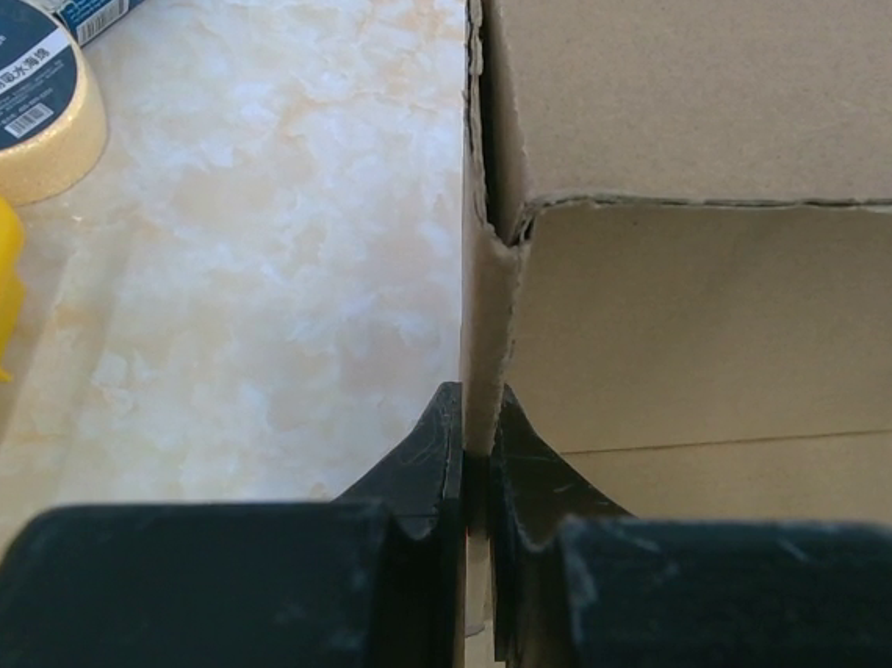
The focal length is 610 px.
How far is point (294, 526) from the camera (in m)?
0.034
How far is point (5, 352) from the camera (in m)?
0.272
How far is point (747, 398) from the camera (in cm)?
20.6
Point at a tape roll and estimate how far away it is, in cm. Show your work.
Pixel: (35, 100)
Opposite edges: (37, 7), (37, 199)
Apparent size = 199 - 7 = 192 px
Physical size ≈ 9.2 cm
Depth = focal length * physical size / apparent size = 610 * 9.2 / 192 = 29.2 cm
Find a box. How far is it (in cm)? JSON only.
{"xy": [715, 163], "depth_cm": 7.4}
